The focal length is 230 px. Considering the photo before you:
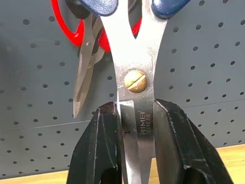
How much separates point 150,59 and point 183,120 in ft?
0.10

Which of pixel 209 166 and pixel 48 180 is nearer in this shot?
pixel 209 166

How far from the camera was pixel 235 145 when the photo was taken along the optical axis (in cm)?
34.8

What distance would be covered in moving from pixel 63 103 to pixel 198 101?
0.17m

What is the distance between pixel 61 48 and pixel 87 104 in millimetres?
76

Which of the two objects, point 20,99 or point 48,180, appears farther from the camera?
point 48,180

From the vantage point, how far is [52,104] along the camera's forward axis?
0.851ft

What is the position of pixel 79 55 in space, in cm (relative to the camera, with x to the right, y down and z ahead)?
(-4.1, -3.5, 21.5)

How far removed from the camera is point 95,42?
21.1 cm

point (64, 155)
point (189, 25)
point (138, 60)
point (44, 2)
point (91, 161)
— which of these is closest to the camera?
point (91, 161)

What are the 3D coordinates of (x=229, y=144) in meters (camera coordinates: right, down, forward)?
(0.162, 0.081, 0.346)

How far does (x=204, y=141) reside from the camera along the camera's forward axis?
0.247 feet

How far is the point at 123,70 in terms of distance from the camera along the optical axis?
0.10 m

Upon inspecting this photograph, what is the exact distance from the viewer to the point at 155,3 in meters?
0.09

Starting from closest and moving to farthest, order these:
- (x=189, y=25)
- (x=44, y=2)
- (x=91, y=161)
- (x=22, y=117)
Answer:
1. (x=91, y=161)
2. (x=44, y=2)
3. (x=189, y=25)
4. (x=22, y=117)

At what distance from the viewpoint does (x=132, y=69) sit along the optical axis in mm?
99

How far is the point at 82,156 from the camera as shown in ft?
0.23

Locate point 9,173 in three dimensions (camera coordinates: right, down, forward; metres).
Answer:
(-0.165, 0.119, 0.323)

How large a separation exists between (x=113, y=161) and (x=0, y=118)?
0.797ft

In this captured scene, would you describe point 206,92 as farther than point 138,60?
Yes

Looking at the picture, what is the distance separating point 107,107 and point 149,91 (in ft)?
0.07

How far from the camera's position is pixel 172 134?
0.08 meters

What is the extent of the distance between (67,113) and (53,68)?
0.209 feet
